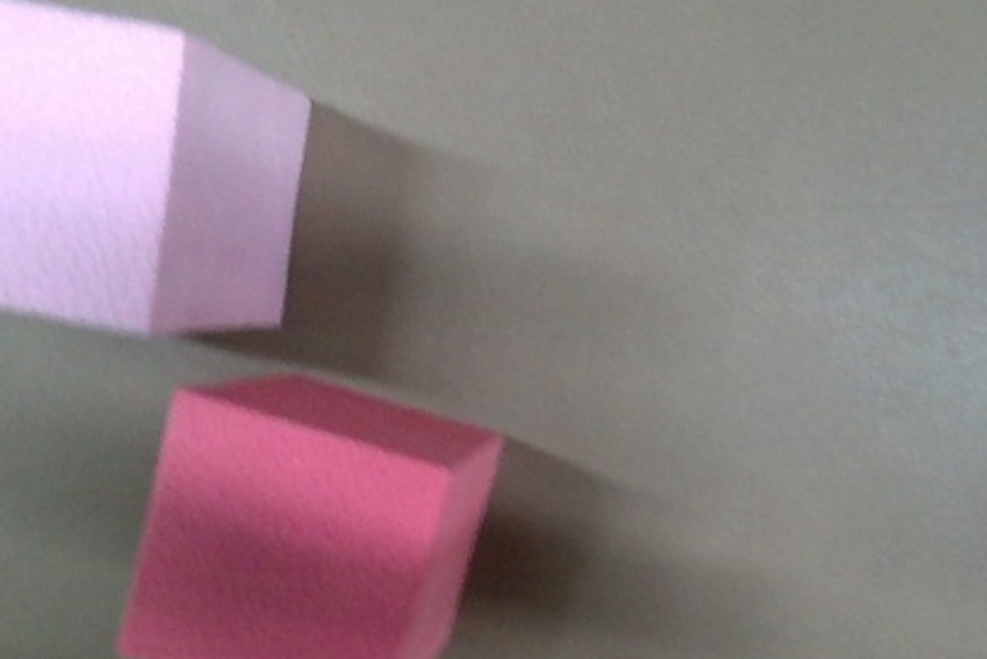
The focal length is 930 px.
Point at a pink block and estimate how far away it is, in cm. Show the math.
Position in the image: (85, 154)
Endpoints: (56, 320), (109, 18)
Apparent size = sqrt((109 - 56)^2 + (320 - 18)^2) = 307 px
Real size: about 5.8 cm
Depth = focal length * real size / apparent size = 930 * 5.8 / 307 = 17.6 cm
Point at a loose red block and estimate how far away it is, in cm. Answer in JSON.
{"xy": [307, 549], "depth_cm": 18.9}
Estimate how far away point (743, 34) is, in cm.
23.0
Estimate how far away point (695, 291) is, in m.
0.237
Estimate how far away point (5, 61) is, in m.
0.172
